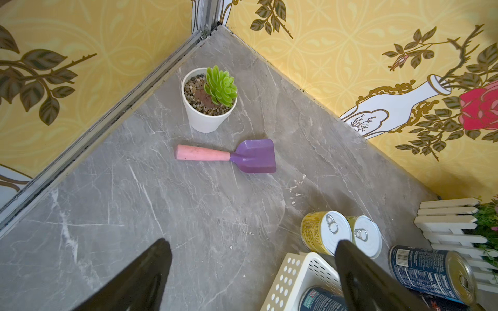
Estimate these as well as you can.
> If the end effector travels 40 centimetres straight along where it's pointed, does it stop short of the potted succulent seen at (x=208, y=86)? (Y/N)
N
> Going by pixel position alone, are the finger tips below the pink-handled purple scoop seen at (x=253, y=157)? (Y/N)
Y.
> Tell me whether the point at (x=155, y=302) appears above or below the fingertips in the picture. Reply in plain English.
In the picture, the point at (x=155, y=302) is below the fingertips.
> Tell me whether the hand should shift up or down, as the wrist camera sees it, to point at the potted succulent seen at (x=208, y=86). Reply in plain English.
In this camera frame, the fingers aim at the potted succulent seen at (x=208, y=86) once they move up.
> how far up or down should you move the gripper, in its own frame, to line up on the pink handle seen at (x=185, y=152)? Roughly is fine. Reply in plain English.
The TCP, moving up or down in the gripper frame to center on the pink handle seen at (x=185, y=152), needs to go 5 centimetres down.
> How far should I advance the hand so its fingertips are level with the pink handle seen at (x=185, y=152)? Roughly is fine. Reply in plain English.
The remaining forward travel before the fingers are even with the pink handle is 21 centimetres.
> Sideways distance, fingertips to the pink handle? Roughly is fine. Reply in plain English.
The sideways correction needed to align the end effector with the pink handle is 11 centimetres to the left.
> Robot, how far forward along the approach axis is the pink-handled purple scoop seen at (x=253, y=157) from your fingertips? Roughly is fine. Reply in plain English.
Projected onto the approach axis, the distance from the fingertips to the pink-handled purple scoop comes to 26 centimetres.
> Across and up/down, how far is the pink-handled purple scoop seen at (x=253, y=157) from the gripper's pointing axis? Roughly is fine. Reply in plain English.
The sideways and vertical offset from the gripper's axis to the pink-handled purple scoop seen at (x=253, y=157) is 1 centimetre to the right and 9 centimetres down.
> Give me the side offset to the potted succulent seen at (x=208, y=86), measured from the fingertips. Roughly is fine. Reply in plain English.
Laterally, the potted succulent seen at (x=208, y=86) lies away from the gripper tips by 6 centimetres to the left.
